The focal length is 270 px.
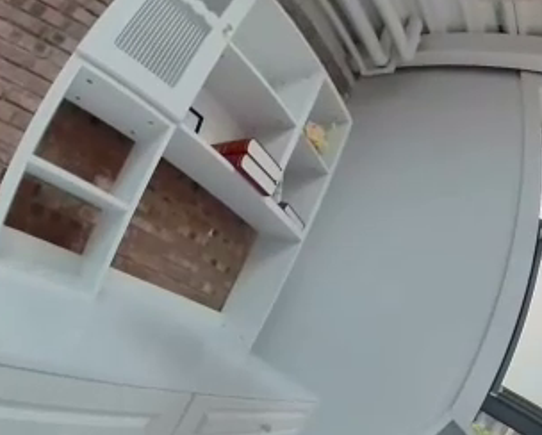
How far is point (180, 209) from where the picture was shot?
1066mm

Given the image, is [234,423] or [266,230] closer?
[234,423]

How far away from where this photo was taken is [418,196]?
137.0 centimetres

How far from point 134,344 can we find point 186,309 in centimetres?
63.8

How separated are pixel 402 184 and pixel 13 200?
5.356ft

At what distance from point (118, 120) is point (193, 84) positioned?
234 mm

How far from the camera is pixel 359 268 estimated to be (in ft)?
4.28

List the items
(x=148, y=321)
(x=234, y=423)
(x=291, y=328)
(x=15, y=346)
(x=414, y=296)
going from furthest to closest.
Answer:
(x=291, y=328), (x=414, y=296), (x=148, y=321), (x=234, y=423), (x=15, y=346)

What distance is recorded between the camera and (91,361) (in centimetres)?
26.8

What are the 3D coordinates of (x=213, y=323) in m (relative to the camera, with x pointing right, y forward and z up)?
(-0.237, 1.089, -0.452)

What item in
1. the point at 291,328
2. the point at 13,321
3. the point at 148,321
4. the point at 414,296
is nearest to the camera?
the point at 13,321

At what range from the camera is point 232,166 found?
2.792ft

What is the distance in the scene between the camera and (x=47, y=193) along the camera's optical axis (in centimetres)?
67.4

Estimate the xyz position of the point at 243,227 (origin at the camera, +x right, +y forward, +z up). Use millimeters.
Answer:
(-131, 1341, -45)

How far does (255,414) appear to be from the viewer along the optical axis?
521mm

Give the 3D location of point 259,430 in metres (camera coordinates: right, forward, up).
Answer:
(0.005, 0.548, -0.523)

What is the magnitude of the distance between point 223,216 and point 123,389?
1.00m

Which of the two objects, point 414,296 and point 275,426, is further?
point 414,296

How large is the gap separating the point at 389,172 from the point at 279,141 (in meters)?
0.73

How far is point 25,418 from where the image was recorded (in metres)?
0.17

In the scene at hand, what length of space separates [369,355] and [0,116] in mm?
1577

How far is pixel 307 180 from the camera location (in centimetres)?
131.1

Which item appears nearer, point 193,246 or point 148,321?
point 148,321
